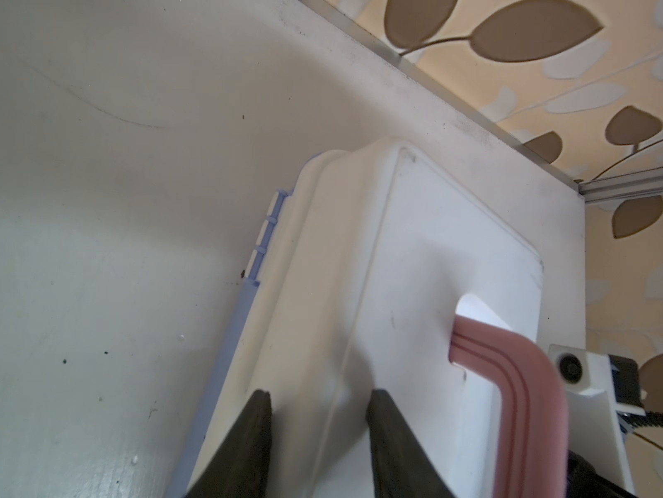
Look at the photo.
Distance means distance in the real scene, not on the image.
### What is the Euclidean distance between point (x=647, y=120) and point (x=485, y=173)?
233 millimeters

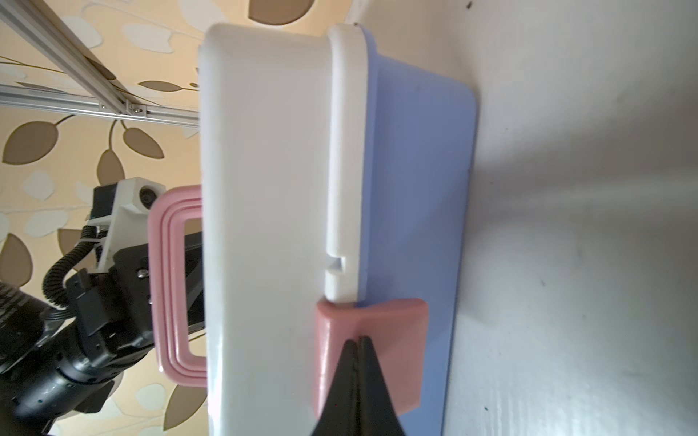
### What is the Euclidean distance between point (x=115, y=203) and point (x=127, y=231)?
27 millimeters

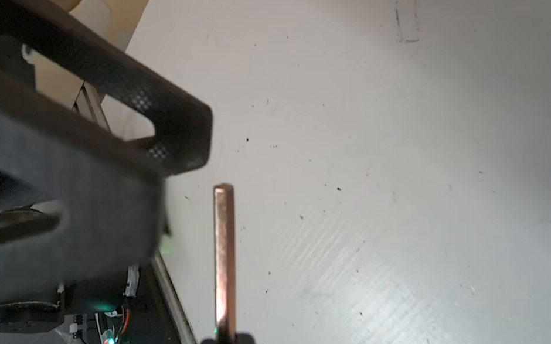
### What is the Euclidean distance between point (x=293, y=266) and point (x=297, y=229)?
22 millimeters

